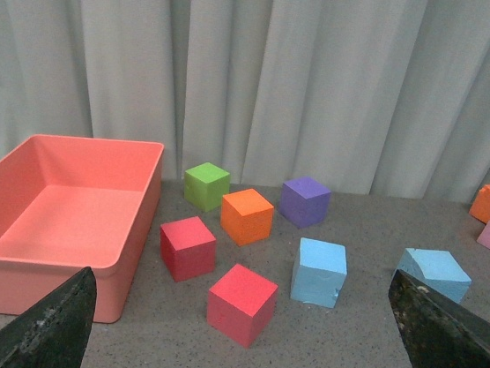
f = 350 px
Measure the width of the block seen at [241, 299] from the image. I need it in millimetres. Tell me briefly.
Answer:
The block seen at [241, 299] is roughly 82 millimetres across.
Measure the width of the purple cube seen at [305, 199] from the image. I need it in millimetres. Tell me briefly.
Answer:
The purple cube seen at [305, 199] is roughly 80 millimetres across.
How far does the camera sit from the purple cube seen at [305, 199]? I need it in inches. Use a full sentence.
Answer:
In camera coordinates, the purple cube seen at [305, 199] has a depth of 22.9 inches.
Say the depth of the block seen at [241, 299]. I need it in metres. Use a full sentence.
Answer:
Along the camera's viewing axis, the block seen at [241, 299] is 0.393 metres out.
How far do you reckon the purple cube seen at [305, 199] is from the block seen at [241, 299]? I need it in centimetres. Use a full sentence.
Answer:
The real-world distance between the purple cube seen at [305, 199] and the block seen at [241, 299] is approximately 25.6 centimetres.
